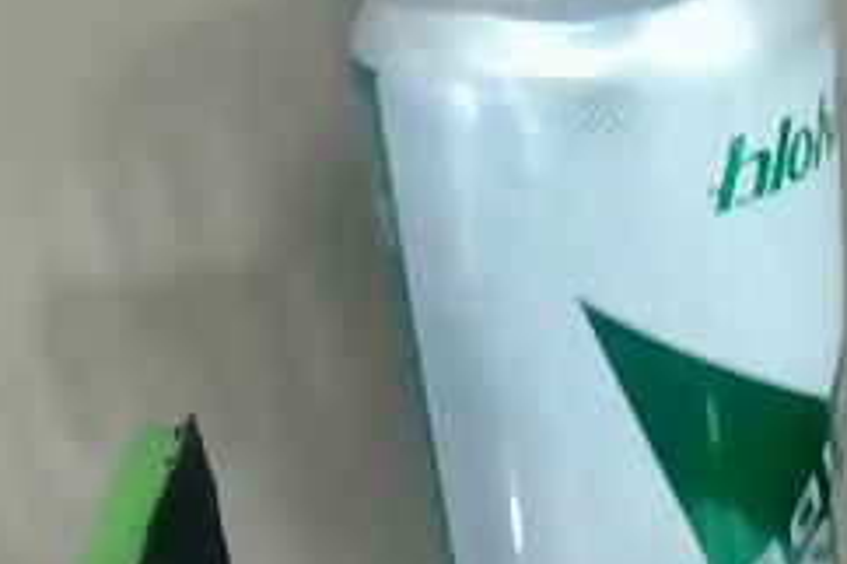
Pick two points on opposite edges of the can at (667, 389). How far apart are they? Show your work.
Actual span ~ 4.4 cm
Edge pixels: (421, 397), (833, 385)
Apparent span = sqrt((833 - 421)**2 + (397 - 385)**2) = 412 px
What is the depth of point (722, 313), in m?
0.121
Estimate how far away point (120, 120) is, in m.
0.170
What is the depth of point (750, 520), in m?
0.128
